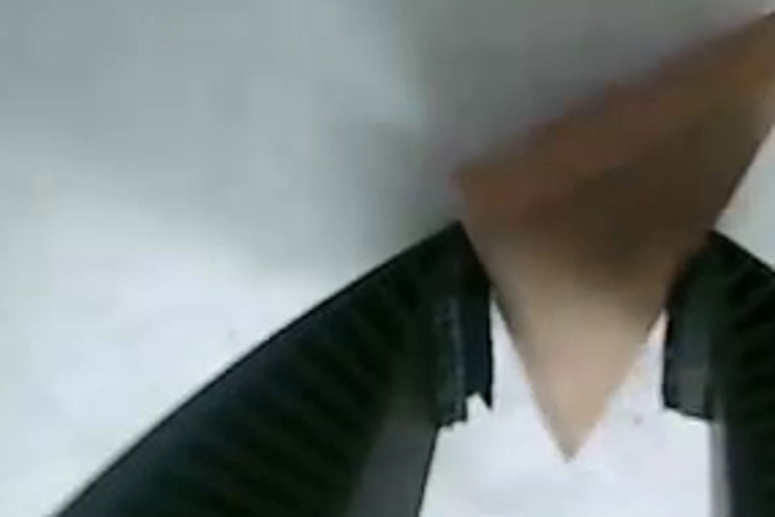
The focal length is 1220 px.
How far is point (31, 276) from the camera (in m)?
0.119
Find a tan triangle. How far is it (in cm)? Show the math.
Location: (588, 216)
Edges: (523, 143), (696, 246)
Span in the image = √((696 − 523)² + (246 − 143)²) = 201 px
True span ≈ 2.0 cm
Depth = focal length × true span / span in the image = 1220 × 2.0 / 201 = 12.1 cm
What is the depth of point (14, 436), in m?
0.128
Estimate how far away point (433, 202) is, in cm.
12.2
